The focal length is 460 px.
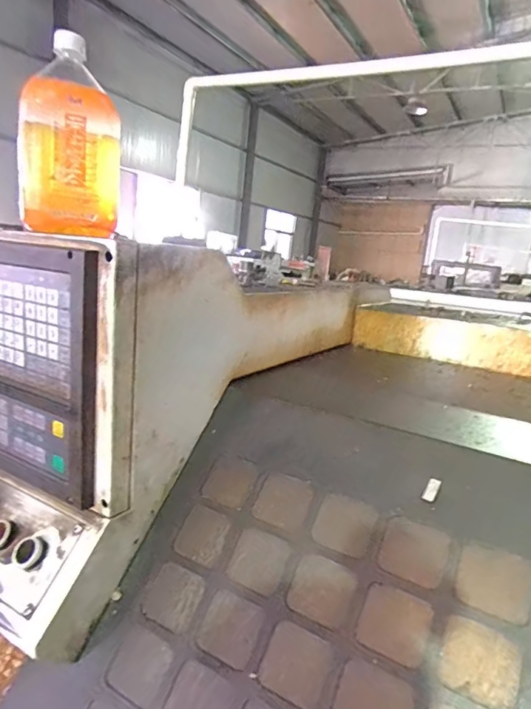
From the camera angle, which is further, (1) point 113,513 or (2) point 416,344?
(2) point 416,344

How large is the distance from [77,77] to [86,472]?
414 millimetres

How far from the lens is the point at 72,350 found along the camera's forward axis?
0.455 metres

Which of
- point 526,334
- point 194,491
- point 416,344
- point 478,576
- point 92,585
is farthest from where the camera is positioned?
point 416,344

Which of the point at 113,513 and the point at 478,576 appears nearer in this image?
the point at 478,576

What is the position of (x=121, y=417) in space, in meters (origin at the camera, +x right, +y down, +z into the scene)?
(-0.146, 0.064, 0.467)

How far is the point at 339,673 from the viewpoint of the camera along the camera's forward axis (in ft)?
1.331

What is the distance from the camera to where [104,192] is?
52.4 centimetres

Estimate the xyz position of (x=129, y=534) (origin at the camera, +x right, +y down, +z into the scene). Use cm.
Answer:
(-14.8, 19.6, 50.3)

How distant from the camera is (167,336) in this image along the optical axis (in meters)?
0.493

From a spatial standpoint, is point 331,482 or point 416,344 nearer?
point 331,482

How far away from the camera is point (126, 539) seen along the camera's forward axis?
50.0cm

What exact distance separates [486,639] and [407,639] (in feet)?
0.209

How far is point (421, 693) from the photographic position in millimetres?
380

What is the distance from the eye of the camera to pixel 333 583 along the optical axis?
44.4 cm

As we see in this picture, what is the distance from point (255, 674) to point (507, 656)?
21.6cm

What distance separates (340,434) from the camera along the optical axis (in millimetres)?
521

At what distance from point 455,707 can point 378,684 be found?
2.39 inches

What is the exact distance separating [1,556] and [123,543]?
0.126 meters

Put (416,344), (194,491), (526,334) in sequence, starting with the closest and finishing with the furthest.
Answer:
(194,491) → (526,334) → (416,344)

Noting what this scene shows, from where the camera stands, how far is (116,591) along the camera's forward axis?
1.642 feet

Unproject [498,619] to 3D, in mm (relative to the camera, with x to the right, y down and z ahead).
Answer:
(198, 225, 392)

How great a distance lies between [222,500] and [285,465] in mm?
83
